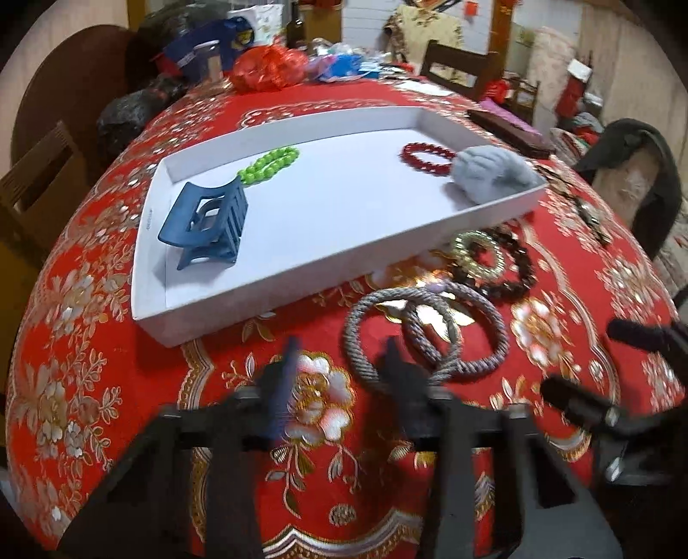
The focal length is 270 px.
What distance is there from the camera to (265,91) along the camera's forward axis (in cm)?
50.1

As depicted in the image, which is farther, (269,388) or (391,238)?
(391,238)

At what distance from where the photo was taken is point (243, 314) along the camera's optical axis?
13.3 cm

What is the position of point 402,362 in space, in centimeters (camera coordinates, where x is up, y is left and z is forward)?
(-3.3, -2.6, 10.4)

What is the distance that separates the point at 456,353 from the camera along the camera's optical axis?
12.0 centimetres

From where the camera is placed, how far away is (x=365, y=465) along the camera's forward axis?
0.313ft

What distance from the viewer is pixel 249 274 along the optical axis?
0.156 meters

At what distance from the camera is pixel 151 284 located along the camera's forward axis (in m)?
0.132

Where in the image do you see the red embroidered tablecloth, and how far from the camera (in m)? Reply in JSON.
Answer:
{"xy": [129, 386], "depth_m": 0.109}

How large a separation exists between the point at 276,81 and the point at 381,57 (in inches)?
26.37

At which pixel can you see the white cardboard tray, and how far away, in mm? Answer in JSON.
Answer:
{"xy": [214, 313], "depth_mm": 121}

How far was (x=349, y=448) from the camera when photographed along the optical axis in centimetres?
10.0

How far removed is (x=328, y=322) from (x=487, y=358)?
8.7cm

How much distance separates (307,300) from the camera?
5.81 inches

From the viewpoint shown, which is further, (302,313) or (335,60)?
(335,60)

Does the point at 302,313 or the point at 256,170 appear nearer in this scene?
the point at 302,313

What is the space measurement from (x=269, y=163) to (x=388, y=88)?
18.63 inches

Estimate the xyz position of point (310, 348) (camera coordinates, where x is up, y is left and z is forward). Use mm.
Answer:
(-34, 15, 130)

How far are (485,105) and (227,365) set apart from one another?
9.093 feet
